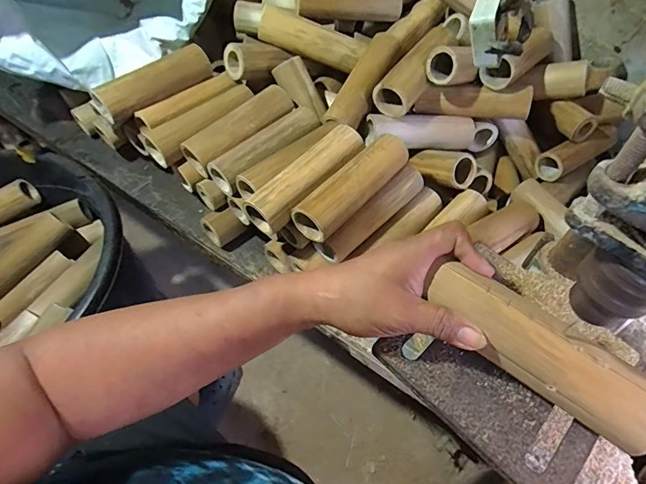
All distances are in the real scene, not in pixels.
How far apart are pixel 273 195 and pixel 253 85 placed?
30.7 centimetres

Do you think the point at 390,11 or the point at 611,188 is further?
the point at 390,11

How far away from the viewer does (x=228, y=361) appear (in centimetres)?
32.4

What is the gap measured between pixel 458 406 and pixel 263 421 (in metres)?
0.84

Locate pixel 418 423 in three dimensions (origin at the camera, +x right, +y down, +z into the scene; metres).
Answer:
(0.233, 0.440, 0.955)

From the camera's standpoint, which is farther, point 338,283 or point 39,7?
point 39,7

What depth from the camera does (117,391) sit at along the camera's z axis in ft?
0.99

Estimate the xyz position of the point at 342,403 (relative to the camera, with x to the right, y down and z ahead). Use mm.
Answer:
(51, 404, 1000)

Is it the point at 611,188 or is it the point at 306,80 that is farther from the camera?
the point at 306,80

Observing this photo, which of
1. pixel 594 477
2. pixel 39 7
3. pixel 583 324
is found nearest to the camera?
pixel 583 324

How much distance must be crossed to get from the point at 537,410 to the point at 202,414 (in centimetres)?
86.4

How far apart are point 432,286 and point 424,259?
22 mm

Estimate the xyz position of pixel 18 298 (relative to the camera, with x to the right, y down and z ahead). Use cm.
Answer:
(-53.9, 10.0, 76.0)

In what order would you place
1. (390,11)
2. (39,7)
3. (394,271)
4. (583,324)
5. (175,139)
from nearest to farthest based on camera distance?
(394,271) → (583,324) → (175,139) → (390,11) → (39,7)

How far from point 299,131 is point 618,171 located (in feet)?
1.64

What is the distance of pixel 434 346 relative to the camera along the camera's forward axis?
31.7 centimetres

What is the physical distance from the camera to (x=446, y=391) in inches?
11.60

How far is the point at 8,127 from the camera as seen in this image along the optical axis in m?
1.40

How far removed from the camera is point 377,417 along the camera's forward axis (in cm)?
97.3

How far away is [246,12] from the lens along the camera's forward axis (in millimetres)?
746

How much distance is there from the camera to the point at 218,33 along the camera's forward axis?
3.329 ft

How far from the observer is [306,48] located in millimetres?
676

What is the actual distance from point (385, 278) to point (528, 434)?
15.1 centimetres
